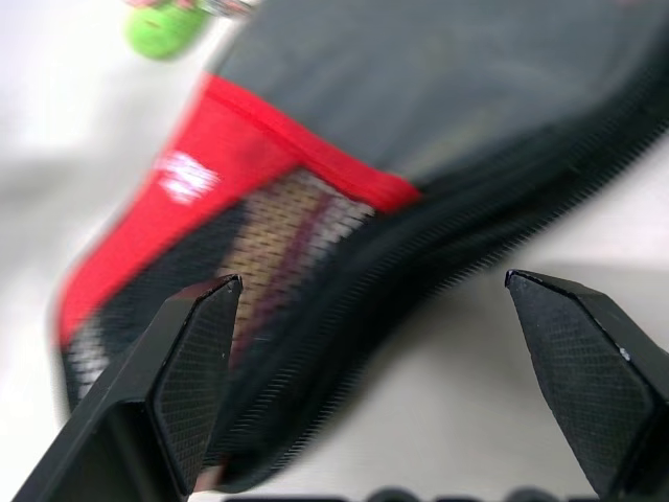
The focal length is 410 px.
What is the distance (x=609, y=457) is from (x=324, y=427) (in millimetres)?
85

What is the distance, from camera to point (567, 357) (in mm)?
80

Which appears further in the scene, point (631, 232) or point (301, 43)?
point (301, 43)

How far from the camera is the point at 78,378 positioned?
148 mm

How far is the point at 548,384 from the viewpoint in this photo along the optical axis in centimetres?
8.8

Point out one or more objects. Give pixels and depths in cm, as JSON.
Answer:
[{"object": "table tennis paddle", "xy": [287, 235], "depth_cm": 13.7}]

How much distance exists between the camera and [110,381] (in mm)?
61

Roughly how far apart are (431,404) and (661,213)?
0.286 feet

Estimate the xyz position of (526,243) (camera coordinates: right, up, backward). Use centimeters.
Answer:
(6.0, 0.2, -12.6)

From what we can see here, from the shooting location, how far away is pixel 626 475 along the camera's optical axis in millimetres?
65

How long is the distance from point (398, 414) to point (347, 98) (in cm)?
11.3

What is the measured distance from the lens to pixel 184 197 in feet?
0.512

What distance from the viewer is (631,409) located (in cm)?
6.3

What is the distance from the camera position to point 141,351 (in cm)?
6.6

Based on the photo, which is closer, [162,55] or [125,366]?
[125,366]

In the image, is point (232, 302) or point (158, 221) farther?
point (158, 221)

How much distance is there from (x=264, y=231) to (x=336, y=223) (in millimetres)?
26

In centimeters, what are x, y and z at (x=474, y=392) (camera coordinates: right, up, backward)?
(4.0, -4.0, -11.4)
